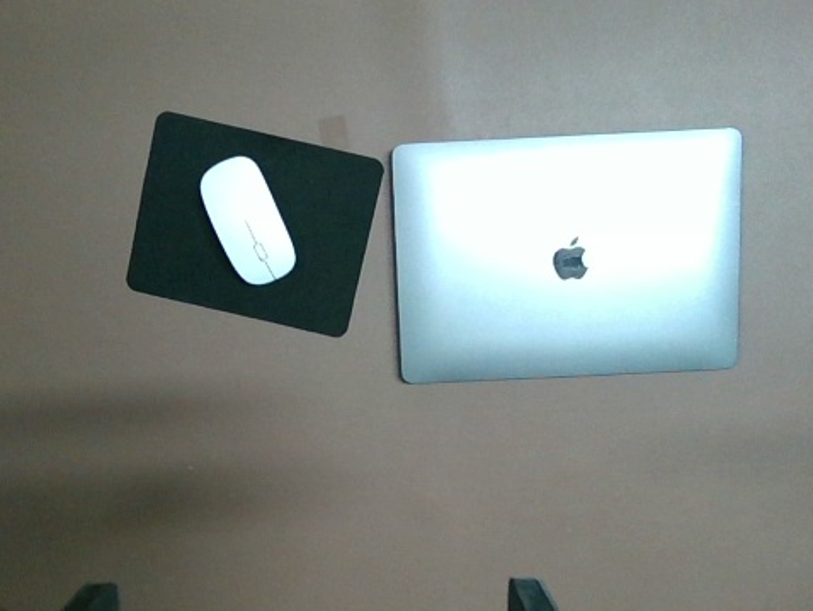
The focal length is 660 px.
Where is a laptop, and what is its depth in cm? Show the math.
Pixel: (555, 254)
Edge pixels: (397, 264), (738, 248)
Size in pixels = sqrt((738 - 397)^2 + (264 - 248)^2) = 341 px
True size: about 30.2 cm
Depth = focal length * true size / size in pixels = 660 * 30.2 / 341 = 58.5 cm
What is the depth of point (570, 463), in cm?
61.3
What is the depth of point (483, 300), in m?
0.59
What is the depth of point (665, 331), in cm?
58.8
